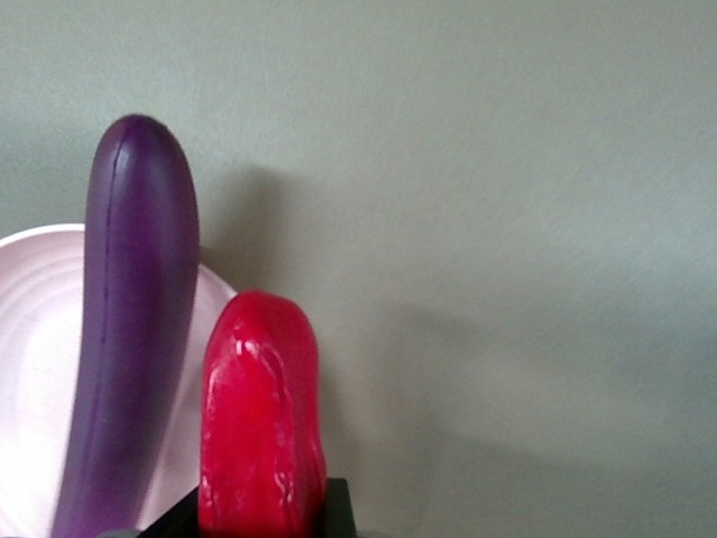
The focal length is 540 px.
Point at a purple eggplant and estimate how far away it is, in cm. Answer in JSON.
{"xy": [142, 226], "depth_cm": 14.3}
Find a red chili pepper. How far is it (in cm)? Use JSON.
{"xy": [262, 464], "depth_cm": 12.1}
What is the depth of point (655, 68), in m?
0.192
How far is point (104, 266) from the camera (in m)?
0.149
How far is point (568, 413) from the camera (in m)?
0.221
